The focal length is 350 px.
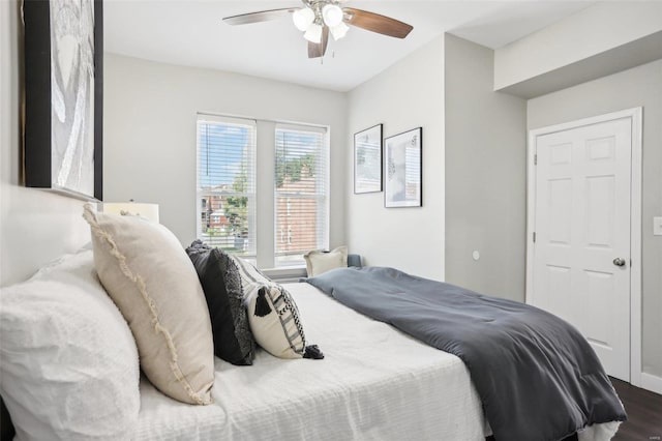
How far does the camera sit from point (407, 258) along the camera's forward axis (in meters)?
3.45

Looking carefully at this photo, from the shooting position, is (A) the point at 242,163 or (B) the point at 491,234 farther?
(A) the point at 242,163

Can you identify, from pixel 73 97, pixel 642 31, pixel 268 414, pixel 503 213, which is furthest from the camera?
pixel 503 213

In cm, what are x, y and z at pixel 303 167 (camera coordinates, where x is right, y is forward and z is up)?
(-33, 424, 64)

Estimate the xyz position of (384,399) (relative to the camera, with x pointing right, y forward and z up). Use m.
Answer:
(0.16, 1.08, -0.54)

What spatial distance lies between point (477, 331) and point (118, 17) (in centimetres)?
322

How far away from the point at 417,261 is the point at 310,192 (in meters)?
1.61

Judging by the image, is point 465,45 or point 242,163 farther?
point 242,163

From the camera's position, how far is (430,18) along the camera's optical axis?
9.05ft

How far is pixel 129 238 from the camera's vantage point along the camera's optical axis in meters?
0.94

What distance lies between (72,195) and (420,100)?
9.46ft

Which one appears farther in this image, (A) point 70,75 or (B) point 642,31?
(B) point 642,31

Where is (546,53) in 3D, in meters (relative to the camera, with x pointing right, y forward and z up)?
(1.73, 2.84, 1.34)

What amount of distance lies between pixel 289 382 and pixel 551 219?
3.11 metres

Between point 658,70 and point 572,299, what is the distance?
6.13 feet

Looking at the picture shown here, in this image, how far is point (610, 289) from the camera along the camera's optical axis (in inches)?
111

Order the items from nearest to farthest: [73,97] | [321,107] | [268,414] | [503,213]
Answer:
[268,414]
[73,97]
[503,213]
[321,107]

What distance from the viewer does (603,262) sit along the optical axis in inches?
113

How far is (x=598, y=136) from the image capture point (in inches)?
115

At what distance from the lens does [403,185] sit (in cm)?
349

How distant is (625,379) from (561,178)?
5.47 feet

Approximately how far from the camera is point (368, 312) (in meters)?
1.79

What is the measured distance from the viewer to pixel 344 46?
320 cm
